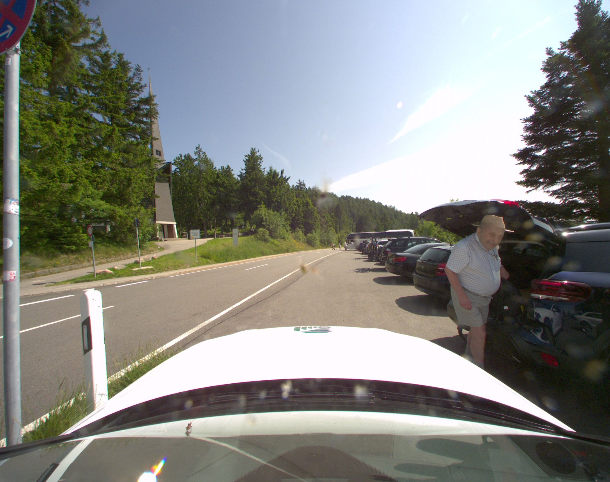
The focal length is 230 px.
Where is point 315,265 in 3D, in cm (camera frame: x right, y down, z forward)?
(38, 165, 1488)

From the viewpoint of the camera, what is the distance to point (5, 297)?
27.9 ft

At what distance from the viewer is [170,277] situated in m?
12.5

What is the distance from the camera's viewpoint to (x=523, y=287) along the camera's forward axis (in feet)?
7.43

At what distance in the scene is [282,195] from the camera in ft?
178

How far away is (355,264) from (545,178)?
31.5 feet

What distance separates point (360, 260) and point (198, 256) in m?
15.2

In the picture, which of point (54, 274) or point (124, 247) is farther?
point (124, 247)

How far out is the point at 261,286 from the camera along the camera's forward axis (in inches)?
317

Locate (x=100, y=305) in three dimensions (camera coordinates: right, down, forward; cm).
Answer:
(-566, 176, 618)

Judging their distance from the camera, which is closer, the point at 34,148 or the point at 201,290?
the point at 34,148

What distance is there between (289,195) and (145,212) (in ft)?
120

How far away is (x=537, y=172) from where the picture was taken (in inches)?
395

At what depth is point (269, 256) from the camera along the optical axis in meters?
28.8

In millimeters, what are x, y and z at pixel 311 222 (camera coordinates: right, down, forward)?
(720, -5174, 71408)

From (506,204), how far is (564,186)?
11.6 m

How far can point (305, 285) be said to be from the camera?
307 inches

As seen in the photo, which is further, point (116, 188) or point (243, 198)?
point (243, 198)

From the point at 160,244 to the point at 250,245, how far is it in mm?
12184

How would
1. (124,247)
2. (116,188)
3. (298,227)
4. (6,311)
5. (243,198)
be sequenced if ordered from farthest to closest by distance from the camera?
1. (298,227)
2. (243,198)
3. (124,247)
4. (116,188)
5. (6,311)

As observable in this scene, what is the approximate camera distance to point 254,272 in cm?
1248

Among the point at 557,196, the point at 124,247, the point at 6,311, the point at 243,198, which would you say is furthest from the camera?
the point at 243,198

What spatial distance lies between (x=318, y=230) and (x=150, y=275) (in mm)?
61417
